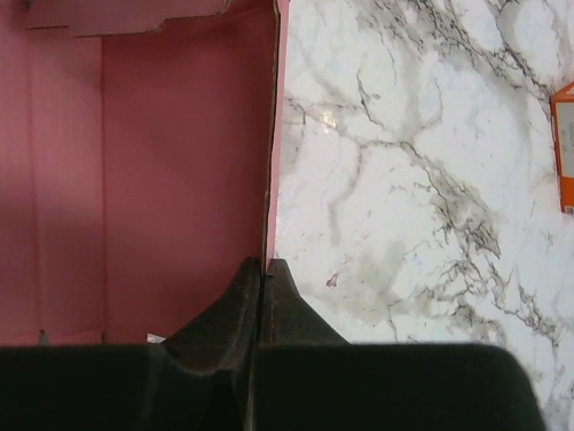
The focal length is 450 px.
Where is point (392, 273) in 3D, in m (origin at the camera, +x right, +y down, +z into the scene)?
(0.064, 0.035, 0.272)

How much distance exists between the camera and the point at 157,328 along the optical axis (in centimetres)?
16.6

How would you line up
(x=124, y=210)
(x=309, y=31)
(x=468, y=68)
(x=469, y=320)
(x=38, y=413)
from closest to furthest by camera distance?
(x=38, y=413)
(x=124, y=210)
(x=309, y=31)
(x=468, y=68)
(x=469, y=320)

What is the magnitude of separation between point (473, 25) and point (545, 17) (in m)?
0.078

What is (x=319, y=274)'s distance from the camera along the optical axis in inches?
9.55

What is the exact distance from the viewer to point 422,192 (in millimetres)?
273

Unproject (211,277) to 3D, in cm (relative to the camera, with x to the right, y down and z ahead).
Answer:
(-2.6, 2.1, 15.2)

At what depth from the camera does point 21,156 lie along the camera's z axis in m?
0.143

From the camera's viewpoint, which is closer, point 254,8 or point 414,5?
point 254,8

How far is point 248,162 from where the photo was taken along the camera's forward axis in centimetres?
14.0

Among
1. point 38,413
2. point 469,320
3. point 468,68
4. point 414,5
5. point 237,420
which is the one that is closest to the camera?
point 38,413

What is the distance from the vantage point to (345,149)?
0.778 ft

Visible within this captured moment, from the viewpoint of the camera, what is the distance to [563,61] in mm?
329

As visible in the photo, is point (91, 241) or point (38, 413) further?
point (91, 241)

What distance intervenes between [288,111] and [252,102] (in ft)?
0.266

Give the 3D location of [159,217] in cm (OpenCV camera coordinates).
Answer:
(-4.4, 0.1, 15.7)

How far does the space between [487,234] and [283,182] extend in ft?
0.572

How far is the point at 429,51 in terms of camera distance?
256 mm

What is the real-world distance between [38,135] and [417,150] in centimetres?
19.9

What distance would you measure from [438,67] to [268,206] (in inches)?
7.06

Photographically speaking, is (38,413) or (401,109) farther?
(401,109)

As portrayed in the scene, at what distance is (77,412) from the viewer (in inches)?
1.23

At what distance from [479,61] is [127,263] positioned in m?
0.242
